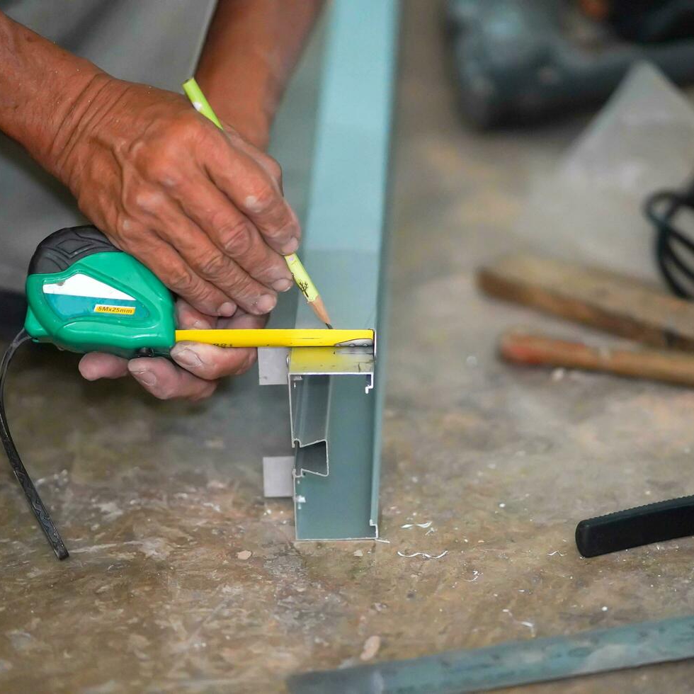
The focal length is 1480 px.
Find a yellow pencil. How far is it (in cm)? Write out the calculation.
Pixel: (289, 258)
Opposite edges: (189, 79), (328, 329)
Size in the image = √((328 - 189)² + (329 - 79)²) = 286 px
Real size ≈ 16.1 cm
Depth = focal length · real size / size in the image = 1480 · 16.1 / 286 = 83.3 cm
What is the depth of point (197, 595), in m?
0.821
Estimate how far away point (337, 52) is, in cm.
113.2
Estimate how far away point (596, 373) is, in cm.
106.4
